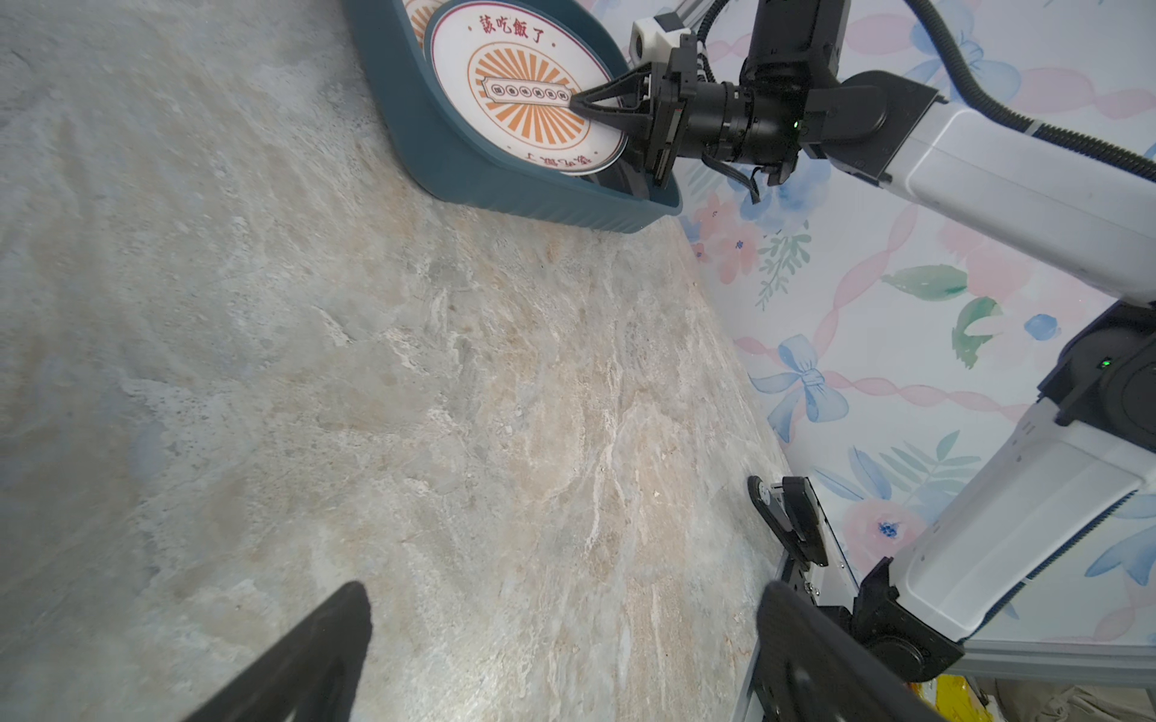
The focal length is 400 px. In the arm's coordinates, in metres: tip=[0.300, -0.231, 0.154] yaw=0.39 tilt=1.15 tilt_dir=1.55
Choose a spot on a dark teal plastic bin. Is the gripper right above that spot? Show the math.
Dark teal plastic bin: at (451, 159)
Going straight down, the gripper lands at: (355, 615)
Offset right in the image ≈ -0.018 m (as if seen from straight overhead; perspective puts the point's pixel right of the landing spot)
Offset up in the image ≈ 0.241 m
Image right, in the arm's axes = (cos(yaw), sin(yaw)) = (cos(0.39), sin(0.39)) = (0.925, 0.380)
Image up, in the arm's axes = (-sin(yaw), cos(yaw)) = (-0.380, 0.925)
Move = offset right * image right + offset up * image up = -0.018 * (0.925, 0.380) + 0.241 * (-0.380, 0.925) = (-0.108, 0.216) m
New position = tip + move = (0.300, -0.231) + (-0.108, 0.216) = (0.192, -0.015) m
Length of the move = sqrt((-0.108)^2 + 0.216^2) = 0.241 m
Lined up (within 0.02 m)? 0.241 >= 0.02, so no
